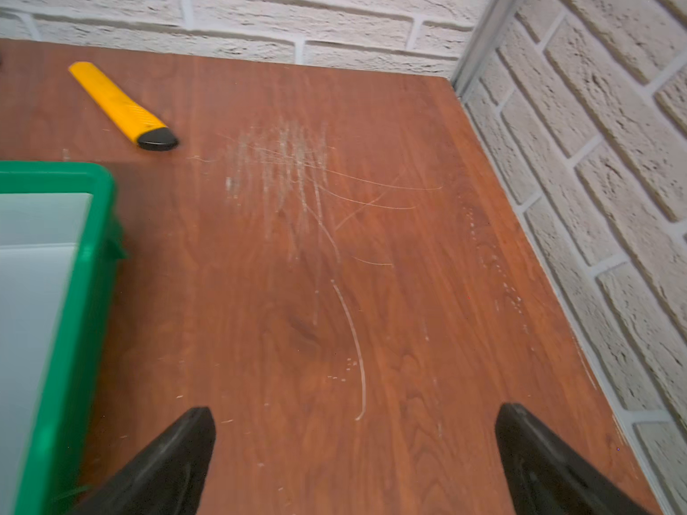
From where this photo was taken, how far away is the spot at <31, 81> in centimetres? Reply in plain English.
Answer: From the lens, the spot at <31, 81> is about 33.3cm away.
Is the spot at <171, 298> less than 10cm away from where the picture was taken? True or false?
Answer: false
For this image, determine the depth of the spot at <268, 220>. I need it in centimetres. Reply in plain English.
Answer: The distance from the camera to the spot at <268, 220> is 31.3cm.
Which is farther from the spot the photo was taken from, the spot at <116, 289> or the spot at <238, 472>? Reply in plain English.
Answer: Of the spot at <116, 289> and the spot at <238, 472>, the one farther from the camera is the spot at <116, 289>.
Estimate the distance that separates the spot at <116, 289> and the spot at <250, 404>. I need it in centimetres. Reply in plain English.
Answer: The estimated distance from the spot at <250, 404> to the spot at <116, 289> is 14.0cm.
